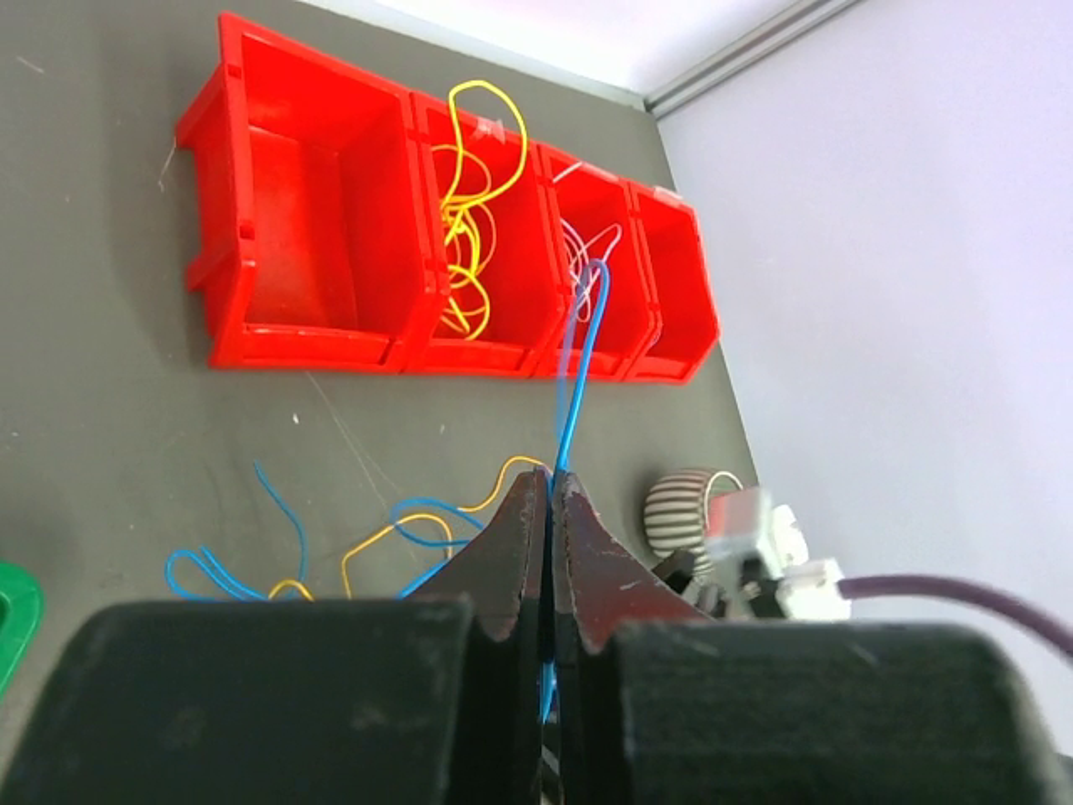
[INFO] the red tray located at (x=319, y=272)_width: 13 centimeters
[INFO] the red tray located at (x=319, y=272) depth from viewpoint: 43 centimeters
